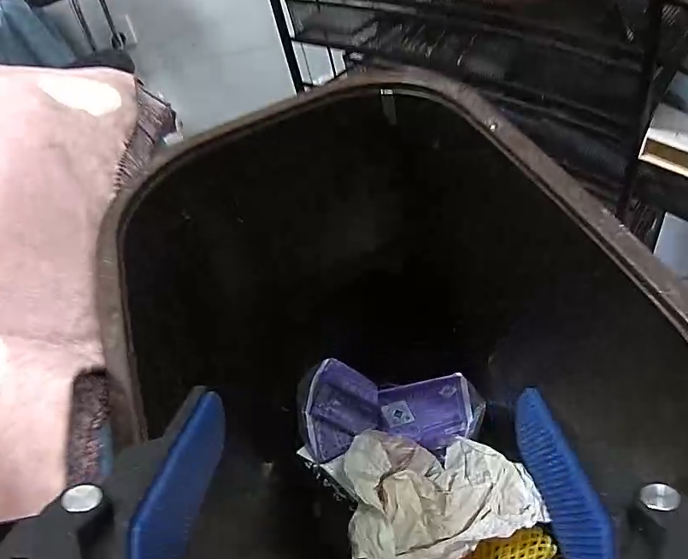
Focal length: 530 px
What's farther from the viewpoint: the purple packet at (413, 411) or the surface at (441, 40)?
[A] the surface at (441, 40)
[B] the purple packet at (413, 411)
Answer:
A
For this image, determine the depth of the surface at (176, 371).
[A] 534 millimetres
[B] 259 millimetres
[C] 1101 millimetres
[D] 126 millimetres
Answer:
B
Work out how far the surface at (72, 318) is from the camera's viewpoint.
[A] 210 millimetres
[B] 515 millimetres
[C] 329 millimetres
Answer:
A
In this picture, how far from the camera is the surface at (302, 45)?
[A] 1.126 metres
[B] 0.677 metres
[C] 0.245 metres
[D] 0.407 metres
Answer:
B
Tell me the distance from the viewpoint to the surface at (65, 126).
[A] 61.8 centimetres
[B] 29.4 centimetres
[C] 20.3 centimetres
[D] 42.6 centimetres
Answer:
B
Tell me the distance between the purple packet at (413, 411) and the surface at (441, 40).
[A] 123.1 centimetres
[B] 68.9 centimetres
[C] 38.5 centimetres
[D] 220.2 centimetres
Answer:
C
